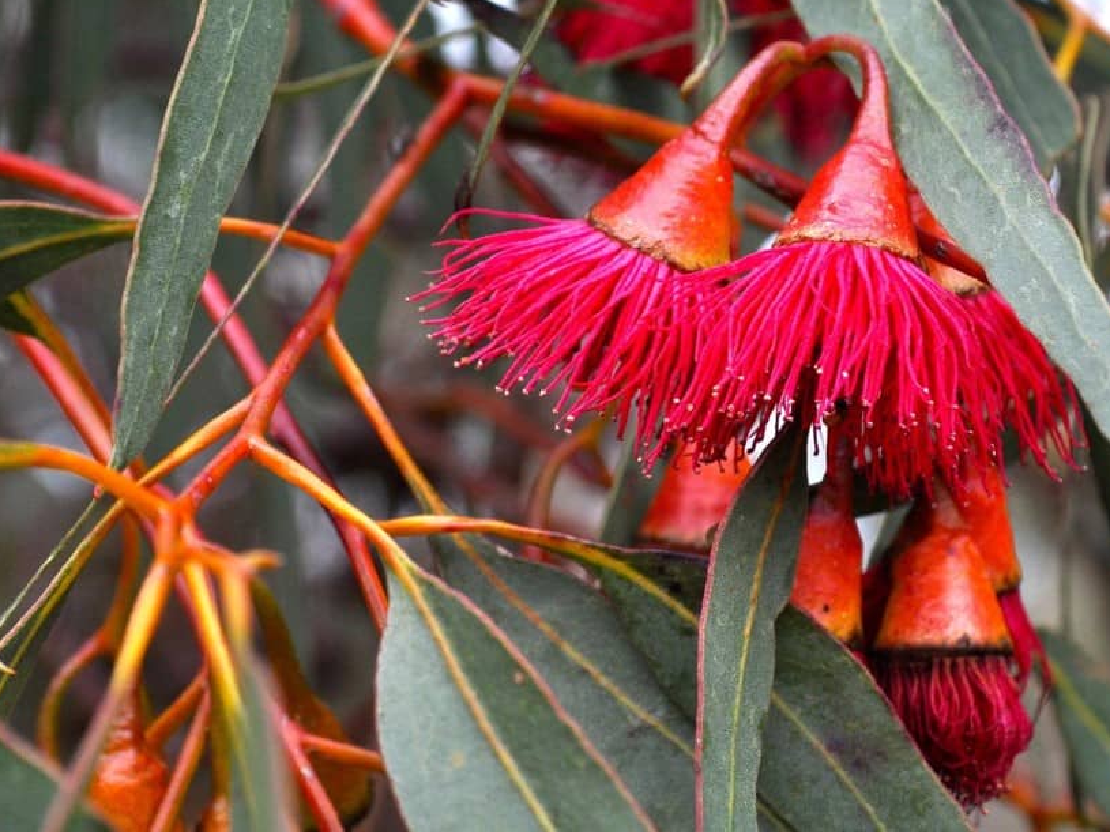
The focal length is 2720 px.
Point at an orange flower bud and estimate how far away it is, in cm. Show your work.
Position in the image: (831, 558)
Opposite edges: (831, 463), (836, 639)
Size in the image = √((836 − 831)² + (639 − 463)²) = 176 px
Actual size ≈ 1.8 cm
Distance = focal length × actual size / size in the image = 2720 × 1.8 / 176 = 27.8 cm
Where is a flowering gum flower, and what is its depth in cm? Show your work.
Position in the image: (847, 327)
Opposite edges: (865, 56), (877, 489)
Size in the image = √((877 − 865)² + (489 − 56)²) = 433 px
Actual size ≈ 4.4 cm
Distance = focal length × actual size / size in the image = 2720 × 4.4 / 433 = 27.6 cm
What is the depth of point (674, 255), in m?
0.284
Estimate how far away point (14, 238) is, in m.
0.293
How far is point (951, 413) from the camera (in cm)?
27.1
